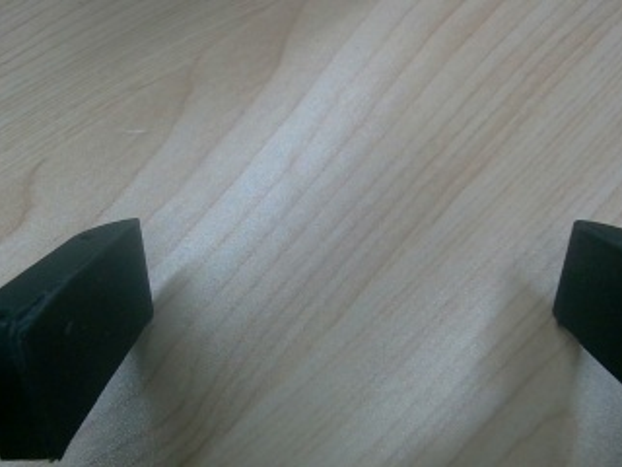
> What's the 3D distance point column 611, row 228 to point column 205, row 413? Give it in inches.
~3.7 inches
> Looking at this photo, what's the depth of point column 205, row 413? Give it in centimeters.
~9.8 centimeters
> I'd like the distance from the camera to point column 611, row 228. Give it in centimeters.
~8.1 centimeters
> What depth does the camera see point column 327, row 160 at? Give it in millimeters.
~125 millimeters
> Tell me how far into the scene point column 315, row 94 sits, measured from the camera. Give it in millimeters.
~136 millimeters
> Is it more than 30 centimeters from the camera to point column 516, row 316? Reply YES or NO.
NO
